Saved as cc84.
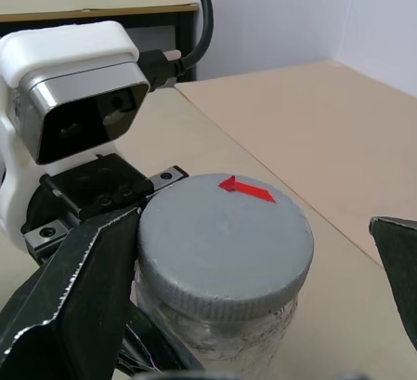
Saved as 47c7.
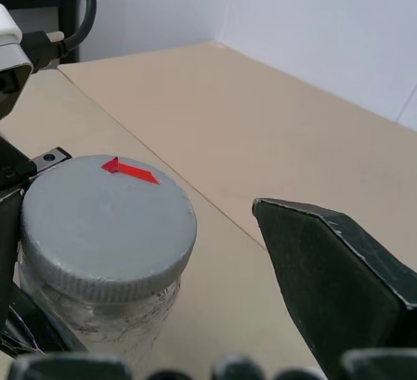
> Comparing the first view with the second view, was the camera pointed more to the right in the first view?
no
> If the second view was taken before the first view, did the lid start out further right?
no
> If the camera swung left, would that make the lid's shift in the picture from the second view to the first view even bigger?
yes
